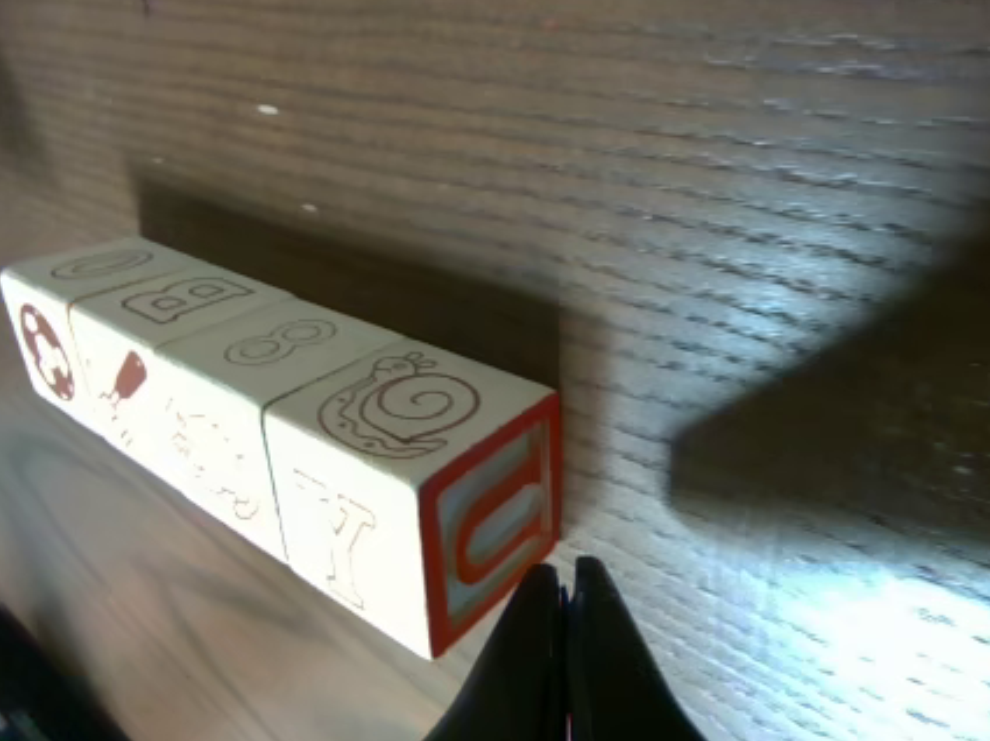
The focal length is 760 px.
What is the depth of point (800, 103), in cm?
7.6
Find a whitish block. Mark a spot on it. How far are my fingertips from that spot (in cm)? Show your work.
Where the fingertips would meet: pixel (550, 624), depth ≈ 9.5 cm
Whitish block: pixel (415, 439), depth ≈ 9.9 cm
Forward = object depth − fingertip depth = 9.9 − 9.5 = 0.4 cm
Right of the fingertips ≈ -1.8 cm
Down from the fingertips ≈ -2.3 cm
Distance = √(forward² + right² + down²) = √(0.4² + (-1.8)² + (-2.3)²) = 2.9 cm
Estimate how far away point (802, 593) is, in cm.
9.6
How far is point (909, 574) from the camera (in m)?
0.09
